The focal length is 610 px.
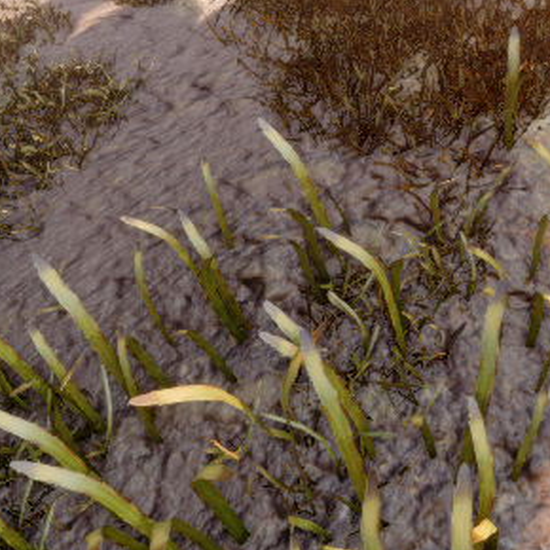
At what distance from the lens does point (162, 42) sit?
322 inches

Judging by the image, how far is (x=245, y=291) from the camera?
4259mm

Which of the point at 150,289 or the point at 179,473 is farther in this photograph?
the point at 150,289

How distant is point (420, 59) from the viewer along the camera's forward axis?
229 inches

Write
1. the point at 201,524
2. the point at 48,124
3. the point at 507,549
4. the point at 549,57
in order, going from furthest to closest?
the point at 48,124 → the point at 549,57 → the point at 201,524 → the point at 507,549

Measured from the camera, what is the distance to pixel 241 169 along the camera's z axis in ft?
17.6

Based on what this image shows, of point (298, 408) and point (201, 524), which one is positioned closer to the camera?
point (201, 524)

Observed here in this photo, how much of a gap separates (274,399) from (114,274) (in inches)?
75.3

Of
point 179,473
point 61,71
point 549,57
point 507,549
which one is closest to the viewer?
point 507,549

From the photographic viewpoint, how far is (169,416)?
12.2 feet

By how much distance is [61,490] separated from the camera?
3.64 m

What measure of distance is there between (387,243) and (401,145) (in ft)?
3.89

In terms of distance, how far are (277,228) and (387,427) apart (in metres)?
1.90

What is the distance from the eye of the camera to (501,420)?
3.10 metres

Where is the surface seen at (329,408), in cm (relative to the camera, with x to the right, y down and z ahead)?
(23, 51, 248)

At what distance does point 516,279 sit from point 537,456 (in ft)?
3.72

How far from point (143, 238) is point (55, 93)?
3617 mm

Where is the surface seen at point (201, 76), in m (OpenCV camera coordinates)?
(-0.82, -2.33, 7.05)

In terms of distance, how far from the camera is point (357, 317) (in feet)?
11.3

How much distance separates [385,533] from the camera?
2861 mm

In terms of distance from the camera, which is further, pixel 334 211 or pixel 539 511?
pixel 334 211

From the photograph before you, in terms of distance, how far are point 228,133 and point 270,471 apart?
141 inches

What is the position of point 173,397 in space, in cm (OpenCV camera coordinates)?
(-37, 45, 251)
